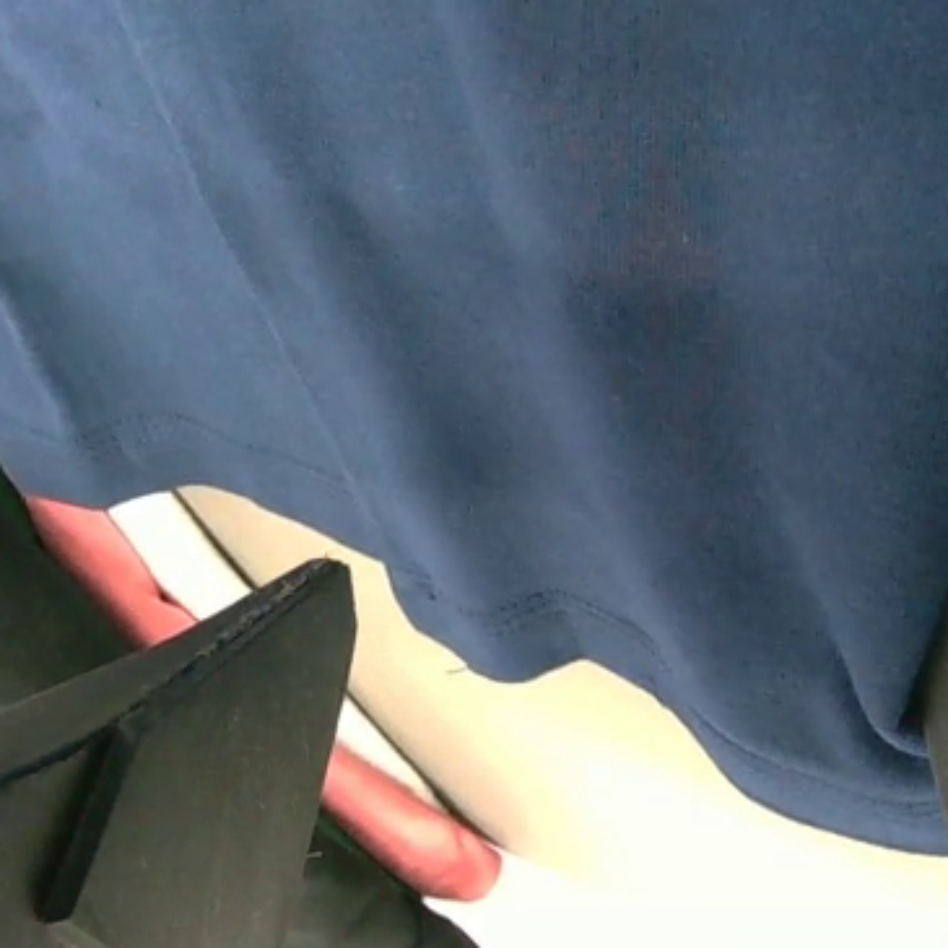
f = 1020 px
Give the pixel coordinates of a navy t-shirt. [557, 219]
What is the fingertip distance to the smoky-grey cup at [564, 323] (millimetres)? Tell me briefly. I can't tell, because I don't see any smoky-grey cup.
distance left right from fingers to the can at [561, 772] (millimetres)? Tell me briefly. There isn't a can in this view.
